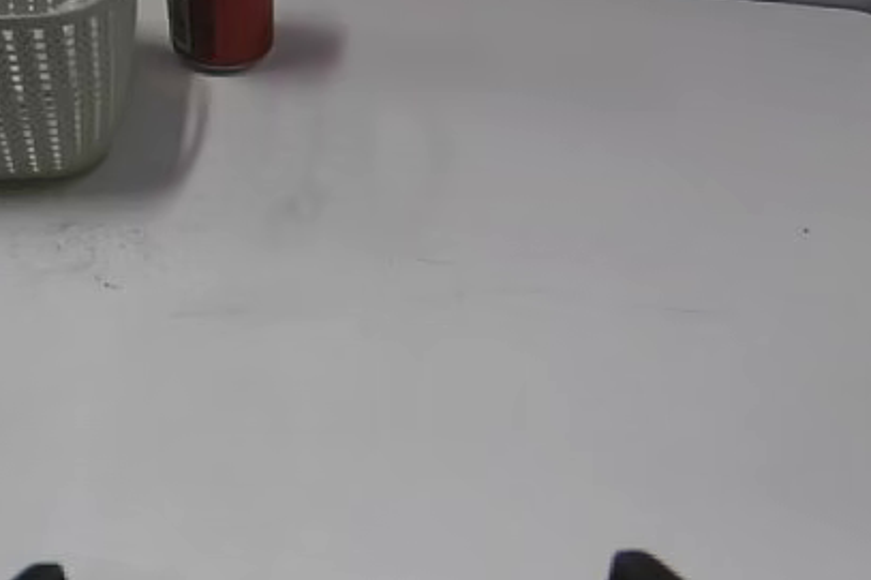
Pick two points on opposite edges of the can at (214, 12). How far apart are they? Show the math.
Physical size ~ 5.2 cm
Opposite edges: (170, 12), (272, 12)
Size in the image = 272 - 170 = 102 px
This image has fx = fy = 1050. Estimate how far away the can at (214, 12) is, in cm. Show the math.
Distance = focal length * physical size / size in the image = 1050 * 5.2 / 102 = 53.5 cm
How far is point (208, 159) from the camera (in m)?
0.509
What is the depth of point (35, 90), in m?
0.434
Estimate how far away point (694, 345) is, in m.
0.442
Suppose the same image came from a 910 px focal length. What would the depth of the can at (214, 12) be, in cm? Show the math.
Distance = focal length * physical size / size in the image = 910 * 5.2 / 102 = 46.4 cm
